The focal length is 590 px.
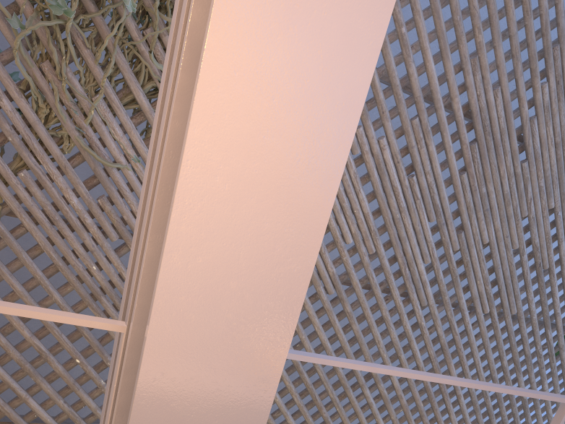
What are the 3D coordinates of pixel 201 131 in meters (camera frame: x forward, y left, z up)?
(0.55, 0.07, 0.06)

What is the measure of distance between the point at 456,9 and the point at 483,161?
23.0 inches

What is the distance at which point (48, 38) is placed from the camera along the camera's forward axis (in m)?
1.95

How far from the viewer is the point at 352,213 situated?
2536mm

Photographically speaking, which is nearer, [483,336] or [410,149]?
[410,149]

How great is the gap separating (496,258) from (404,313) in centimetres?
54

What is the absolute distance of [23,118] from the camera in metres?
2.01

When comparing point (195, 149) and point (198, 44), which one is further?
point (198, 44)

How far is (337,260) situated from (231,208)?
81.9 inches

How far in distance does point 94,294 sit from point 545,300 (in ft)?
7.59

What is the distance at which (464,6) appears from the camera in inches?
158

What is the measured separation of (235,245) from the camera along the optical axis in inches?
22.8

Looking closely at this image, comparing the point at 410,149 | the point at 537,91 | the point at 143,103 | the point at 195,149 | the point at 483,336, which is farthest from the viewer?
the point at 483,336

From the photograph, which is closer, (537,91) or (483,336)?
(537,91)

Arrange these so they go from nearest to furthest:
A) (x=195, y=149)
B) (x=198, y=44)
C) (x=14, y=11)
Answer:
(x=195, y=149)
(x=198, y=44)
(x=14, y=11)

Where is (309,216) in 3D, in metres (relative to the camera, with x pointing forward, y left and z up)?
(0.60, -0.03, -0.01)

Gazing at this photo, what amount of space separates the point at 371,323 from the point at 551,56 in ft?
4.22

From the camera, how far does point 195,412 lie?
0.59 m

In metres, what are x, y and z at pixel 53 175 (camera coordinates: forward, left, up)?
(2.01, 0.71, 0.10)

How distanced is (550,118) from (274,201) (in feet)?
8.57

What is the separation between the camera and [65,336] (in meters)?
2.10

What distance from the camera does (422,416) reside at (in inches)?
118

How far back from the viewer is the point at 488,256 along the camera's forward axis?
3.01 meters
